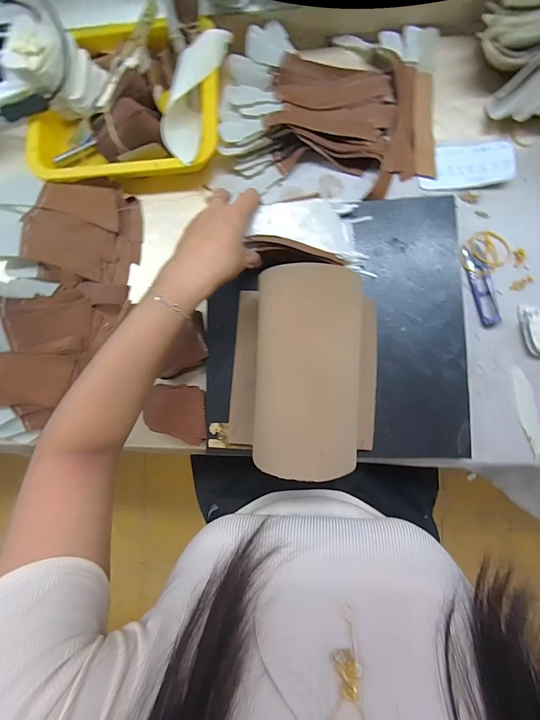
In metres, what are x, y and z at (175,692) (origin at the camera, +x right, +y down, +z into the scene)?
(-0.047, 0.165, 0.172)

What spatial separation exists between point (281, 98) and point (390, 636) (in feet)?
1.751

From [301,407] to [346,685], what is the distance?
0.178 metres

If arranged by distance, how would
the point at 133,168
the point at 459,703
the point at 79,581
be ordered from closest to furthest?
the point at 459,703 → the point at 79,581 → the point at 133,168

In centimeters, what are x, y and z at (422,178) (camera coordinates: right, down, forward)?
(18.8, -22.4, 42.7)

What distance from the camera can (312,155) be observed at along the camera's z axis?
43.5 cm

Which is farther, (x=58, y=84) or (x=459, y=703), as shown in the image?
(x=58, y=84)

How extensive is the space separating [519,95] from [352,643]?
54.3 cm

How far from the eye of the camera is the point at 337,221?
0.405 meters

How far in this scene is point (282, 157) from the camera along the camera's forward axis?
445 millimetres

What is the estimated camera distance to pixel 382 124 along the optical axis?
426 mm

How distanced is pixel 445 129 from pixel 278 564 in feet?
1.713

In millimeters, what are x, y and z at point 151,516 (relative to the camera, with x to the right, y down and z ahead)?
(-420, 554, 1223)

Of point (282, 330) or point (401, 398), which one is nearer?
point (282, 330)

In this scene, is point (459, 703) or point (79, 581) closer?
point (459, 703)

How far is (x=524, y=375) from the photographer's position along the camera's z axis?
0.404 m

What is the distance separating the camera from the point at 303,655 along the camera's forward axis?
0.188m

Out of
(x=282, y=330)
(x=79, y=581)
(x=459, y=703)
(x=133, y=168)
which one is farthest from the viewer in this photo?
(x=133, y=168)

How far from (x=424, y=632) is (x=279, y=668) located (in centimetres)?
8.6

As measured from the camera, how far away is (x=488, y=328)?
1.337 feet

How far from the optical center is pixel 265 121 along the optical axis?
421 millimetres

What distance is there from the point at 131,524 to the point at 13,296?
0.988 meters

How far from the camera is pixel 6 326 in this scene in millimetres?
423
